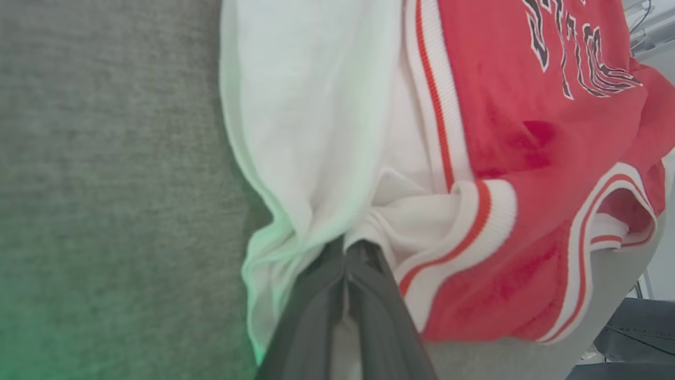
Estimate depth: pixel (x=90, y=120). Reply in plain English.
Answer: The depth at pixel (x=90, y=120) is 6.2 cm.
How far off is the garment seen at (x=504, y=61) from whoever took this picture? Reply in plain English.
Answer: The garment seen at (x=504, y=61) sits 14.6 cm from the camera.
In this picture, how far from the camera is pixel (x=254, y=331)? Reply in plain English.
Answer: The camera sees pixel (x=254, y=331) at a depth of 7.9 cm.
Looking at this photo, what's the depth of pixel (x=194, y=127)? Reply in plain English.
Answer: Seen from the camera, pixel (x=194, y=127) lies at a depth of 7.2 cm.
How far is pixel (x=158, y=220) from me, looking through this camera? Reply in plain English.
Answer: From the viewpoint of this photo, pixel (x=158, y=220) is 6.8 cm away.
